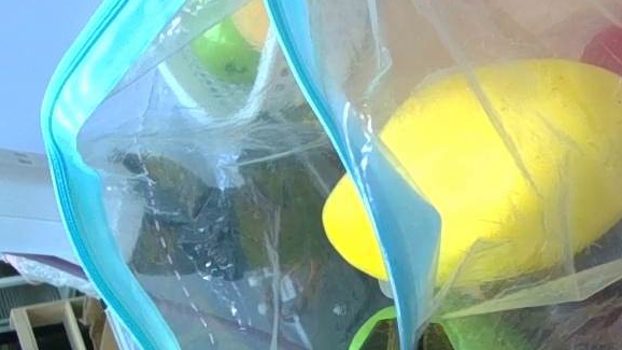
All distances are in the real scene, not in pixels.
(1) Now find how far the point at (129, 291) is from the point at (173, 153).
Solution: 4.1 cm
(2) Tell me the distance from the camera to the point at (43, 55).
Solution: 73.2 cm
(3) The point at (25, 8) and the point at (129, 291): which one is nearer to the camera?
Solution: the point at (129, 291)
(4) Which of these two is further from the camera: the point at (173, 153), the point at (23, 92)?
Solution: the point at (23, 92)
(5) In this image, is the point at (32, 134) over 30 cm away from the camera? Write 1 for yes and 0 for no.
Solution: 1
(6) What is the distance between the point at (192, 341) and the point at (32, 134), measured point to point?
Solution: 64.3 cm
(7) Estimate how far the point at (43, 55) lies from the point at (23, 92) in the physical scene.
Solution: 4.7 cm
